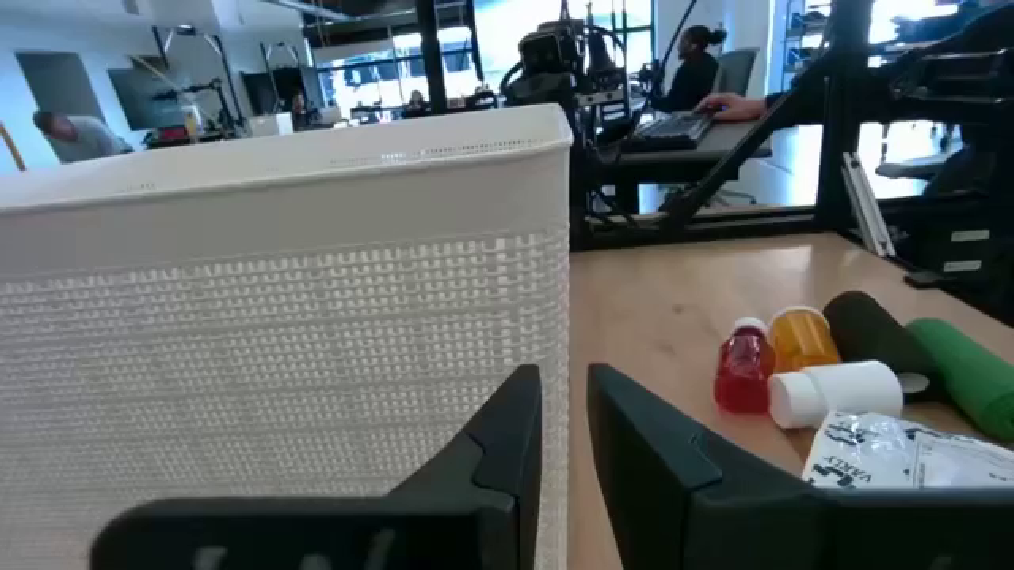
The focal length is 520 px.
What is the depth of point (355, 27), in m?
4.37
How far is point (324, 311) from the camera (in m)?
0.18
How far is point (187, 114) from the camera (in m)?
3.32
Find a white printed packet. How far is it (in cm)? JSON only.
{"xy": [875, 452], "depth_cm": 28.0}
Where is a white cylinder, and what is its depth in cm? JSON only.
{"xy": [857, 387], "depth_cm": 34.1}
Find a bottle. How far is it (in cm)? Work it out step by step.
Pixel: (748, 353)
Edges: (720, 361), (771, 369)
Size in pixels = sqrt((771 - 720)^2 + (369 - 361)^2) = 52 px
Actual size ≈ 3.7 cm
Distance = focal length * actual size / size in pixels = 520 * 3.7 / 52 = 37.0 cm
